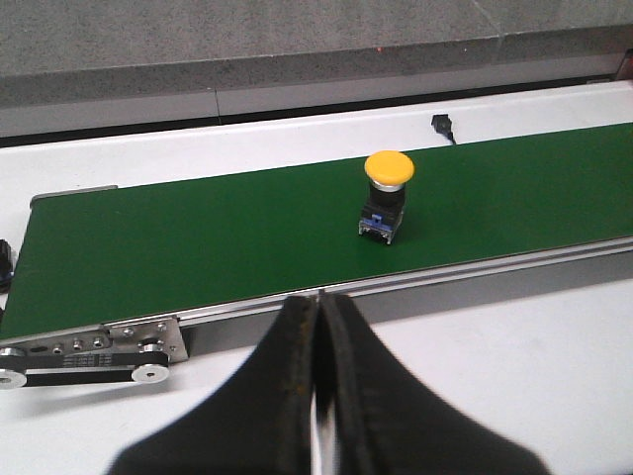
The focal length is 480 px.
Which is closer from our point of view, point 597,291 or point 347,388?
point 347,388

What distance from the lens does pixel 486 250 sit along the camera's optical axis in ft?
1.359

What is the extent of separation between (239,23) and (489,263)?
445 mm

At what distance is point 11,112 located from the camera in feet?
1.913

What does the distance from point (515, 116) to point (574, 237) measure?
29.0cm

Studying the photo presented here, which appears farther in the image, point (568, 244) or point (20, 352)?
point (568, 244)

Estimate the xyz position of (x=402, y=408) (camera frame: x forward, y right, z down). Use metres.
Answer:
(0.070, 0.012, 0.028)

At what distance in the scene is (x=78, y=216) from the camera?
1.436ft

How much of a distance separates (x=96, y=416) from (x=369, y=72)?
48.3 centimetres

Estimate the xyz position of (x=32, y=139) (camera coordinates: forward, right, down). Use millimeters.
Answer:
(616, -359, -97)

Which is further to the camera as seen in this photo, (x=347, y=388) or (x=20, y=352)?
(x=20, y=352)

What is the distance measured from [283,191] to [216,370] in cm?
17.1

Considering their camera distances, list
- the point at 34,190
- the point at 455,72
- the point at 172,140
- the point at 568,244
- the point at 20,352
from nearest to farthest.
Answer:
the point at 20,352, the point at 568,244, the point at 34,190, the point at 172,140, the point at 455,72

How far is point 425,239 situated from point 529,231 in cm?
9.3

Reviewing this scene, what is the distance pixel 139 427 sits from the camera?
0.381m

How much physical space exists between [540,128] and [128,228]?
526 millimetres

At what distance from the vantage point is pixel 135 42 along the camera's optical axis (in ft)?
1.965

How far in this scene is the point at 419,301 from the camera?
462 millimetres

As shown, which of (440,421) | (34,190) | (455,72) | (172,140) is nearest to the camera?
(440,421)

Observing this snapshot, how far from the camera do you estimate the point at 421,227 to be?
0.432 metres

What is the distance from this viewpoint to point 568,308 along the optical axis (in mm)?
459

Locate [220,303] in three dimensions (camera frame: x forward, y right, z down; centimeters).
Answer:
(37.7, -7.6, 6.8)

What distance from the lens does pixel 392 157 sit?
1.220ft
